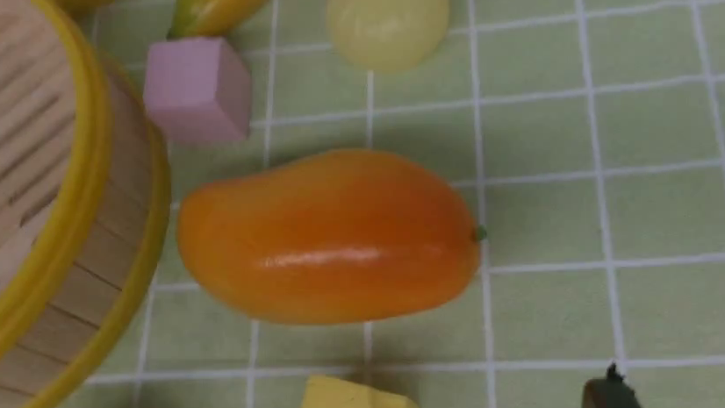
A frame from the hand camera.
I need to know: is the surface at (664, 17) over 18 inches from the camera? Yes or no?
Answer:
No.
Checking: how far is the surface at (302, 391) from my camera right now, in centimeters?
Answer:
31.9 centimeters.
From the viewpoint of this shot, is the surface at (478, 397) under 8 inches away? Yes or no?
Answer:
No.
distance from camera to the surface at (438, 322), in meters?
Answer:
0.317 meters.
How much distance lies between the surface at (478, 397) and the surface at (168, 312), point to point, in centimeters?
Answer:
14.0 centimeters.
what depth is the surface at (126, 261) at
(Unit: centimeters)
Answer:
33.8 centimeters.
